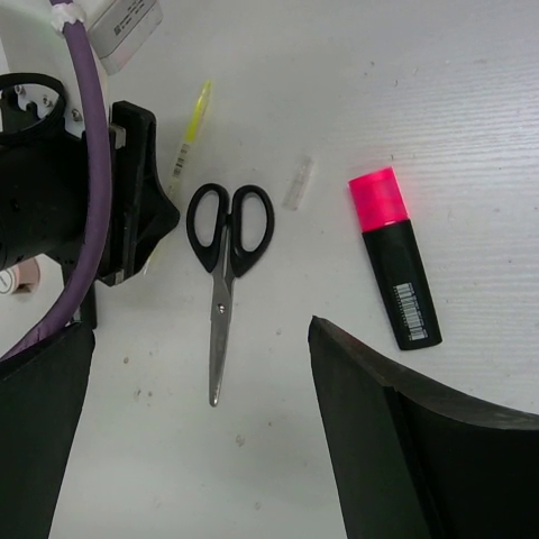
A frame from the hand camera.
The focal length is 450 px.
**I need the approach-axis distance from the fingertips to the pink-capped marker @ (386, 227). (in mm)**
100mm

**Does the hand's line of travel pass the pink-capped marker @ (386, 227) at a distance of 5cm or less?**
no

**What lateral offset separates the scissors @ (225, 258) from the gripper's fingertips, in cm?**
1.3cm to the right

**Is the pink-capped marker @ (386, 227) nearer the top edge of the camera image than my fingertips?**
yes

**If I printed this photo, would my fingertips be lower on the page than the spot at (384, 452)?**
no

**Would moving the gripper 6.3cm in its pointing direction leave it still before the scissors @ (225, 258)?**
yes

